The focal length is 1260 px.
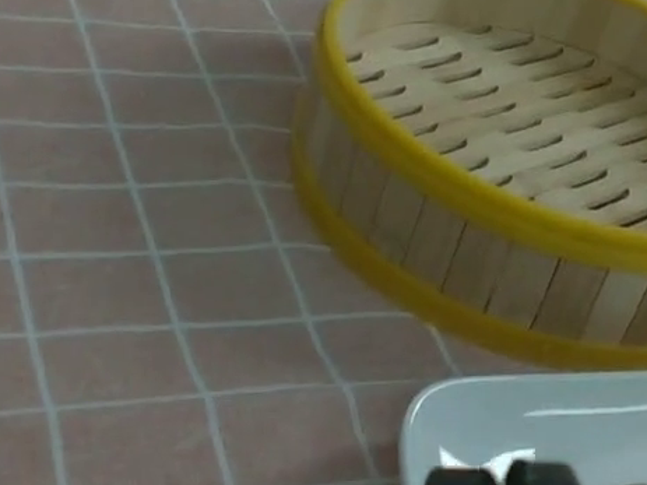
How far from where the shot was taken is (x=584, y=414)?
1.460 feet

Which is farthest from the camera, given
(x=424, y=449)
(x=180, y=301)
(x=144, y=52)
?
(x=144, y=52)

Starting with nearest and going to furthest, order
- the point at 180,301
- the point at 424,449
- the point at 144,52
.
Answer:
the point at 424,449, the point at 180,301, the point at 144,52

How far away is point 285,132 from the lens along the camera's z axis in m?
0.563

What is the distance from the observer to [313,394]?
0.441 metres

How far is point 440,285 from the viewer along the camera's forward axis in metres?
0.474

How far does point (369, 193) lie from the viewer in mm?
479

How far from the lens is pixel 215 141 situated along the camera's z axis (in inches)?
21.49

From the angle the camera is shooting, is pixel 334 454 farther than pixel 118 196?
No

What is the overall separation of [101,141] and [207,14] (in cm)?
12.6

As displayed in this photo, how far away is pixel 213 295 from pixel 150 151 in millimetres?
87

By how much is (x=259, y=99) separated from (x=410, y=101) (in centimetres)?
7.0

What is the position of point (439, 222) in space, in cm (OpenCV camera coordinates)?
(4.2, -0.7, 46.1)

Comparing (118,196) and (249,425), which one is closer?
(249,425)

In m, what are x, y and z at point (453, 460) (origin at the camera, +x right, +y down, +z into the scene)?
(0.043, 0.072, 0.414)

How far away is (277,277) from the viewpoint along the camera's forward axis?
487 mm

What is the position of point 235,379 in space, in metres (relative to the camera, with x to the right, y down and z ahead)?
(-0.030, 0.047, 0.441)

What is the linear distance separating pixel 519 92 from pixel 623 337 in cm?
15.8

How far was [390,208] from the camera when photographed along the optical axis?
0.473 metres

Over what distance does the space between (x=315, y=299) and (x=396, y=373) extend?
0.148 ft

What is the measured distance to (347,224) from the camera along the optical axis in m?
0.494

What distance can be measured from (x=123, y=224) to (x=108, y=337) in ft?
0.203

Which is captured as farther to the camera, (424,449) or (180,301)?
(180,301)
